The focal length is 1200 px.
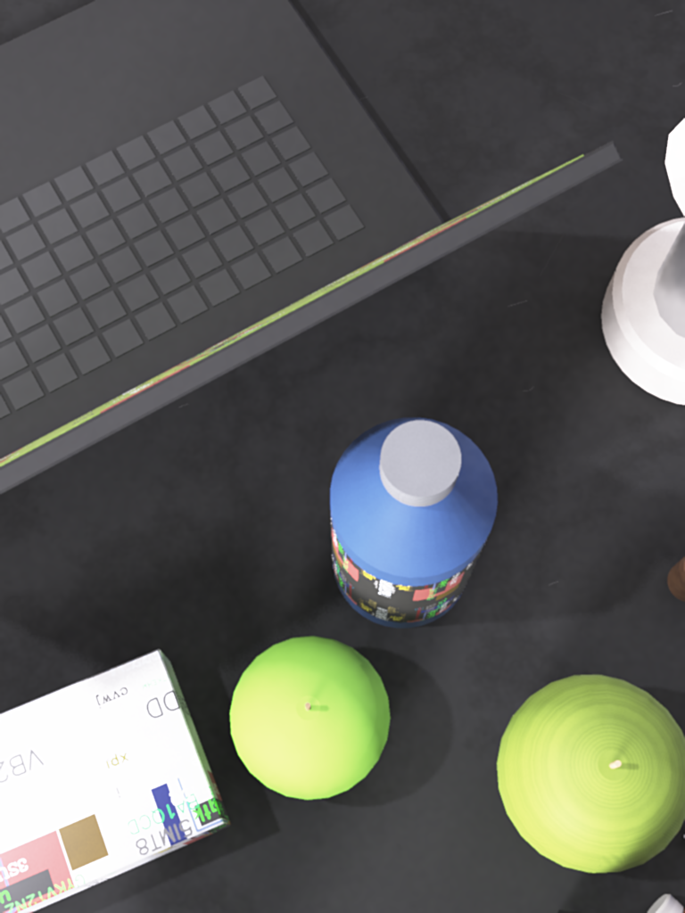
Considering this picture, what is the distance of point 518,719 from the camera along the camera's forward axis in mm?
522

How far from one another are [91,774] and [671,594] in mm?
289

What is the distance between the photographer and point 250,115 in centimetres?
66.6

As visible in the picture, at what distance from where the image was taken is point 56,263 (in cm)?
63.7

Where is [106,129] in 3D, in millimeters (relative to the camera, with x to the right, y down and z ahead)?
(-130, -181, 663)

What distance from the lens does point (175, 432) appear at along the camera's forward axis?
24.38 inches

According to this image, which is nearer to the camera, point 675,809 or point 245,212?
point 675,809

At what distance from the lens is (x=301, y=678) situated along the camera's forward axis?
1.691 ft

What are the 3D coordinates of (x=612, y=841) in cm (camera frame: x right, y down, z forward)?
(11.0, 15.7, 49.1)

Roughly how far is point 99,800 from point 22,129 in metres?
0.365

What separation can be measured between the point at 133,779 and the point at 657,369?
1.042 feet

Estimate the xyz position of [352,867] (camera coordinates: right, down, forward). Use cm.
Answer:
(0.5, 18.9, 55.2)

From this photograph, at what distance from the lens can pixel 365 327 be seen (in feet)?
2.093

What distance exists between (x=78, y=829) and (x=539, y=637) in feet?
0.762

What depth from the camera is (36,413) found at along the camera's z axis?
61.0 cm

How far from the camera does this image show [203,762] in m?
0.543

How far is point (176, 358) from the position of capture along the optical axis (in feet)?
2.032

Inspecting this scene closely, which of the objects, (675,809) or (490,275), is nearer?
(675,809)

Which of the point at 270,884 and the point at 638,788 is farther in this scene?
the point at 270,884

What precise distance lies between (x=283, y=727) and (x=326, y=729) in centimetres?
1.9

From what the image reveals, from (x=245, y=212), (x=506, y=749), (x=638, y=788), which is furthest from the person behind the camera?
(x=245, y=212)

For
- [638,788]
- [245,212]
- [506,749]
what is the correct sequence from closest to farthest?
[638,788], [506,749], [245,212]

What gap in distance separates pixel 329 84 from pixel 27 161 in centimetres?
17.3
